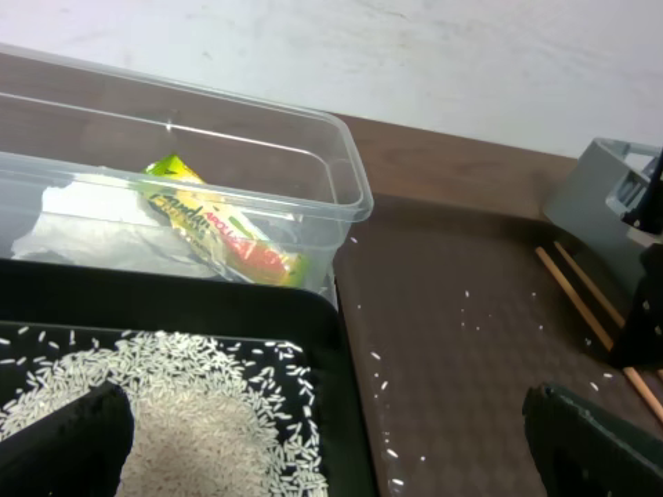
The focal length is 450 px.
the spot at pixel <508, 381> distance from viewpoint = 0.32 m
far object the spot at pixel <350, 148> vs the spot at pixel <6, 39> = the spot at pixel <6, 39>
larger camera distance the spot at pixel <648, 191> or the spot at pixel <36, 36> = the spot at pixel <36, 36>
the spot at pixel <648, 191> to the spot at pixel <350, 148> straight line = 0.24 m
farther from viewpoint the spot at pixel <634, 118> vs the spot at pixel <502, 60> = the spot at pixel <634, 118>
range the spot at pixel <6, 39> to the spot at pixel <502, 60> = 0.60 m
